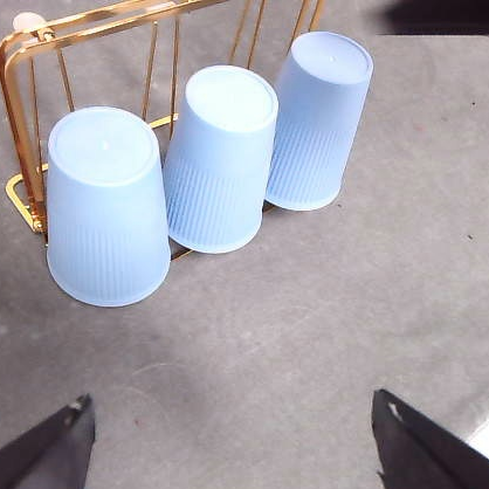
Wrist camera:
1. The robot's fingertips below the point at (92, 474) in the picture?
no
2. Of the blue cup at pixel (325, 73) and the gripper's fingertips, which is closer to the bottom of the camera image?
the gripper's fingertips
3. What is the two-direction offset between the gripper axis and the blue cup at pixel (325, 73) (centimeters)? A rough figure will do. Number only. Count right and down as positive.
6, -8
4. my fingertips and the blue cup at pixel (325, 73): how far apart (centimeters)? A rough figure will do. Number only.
28
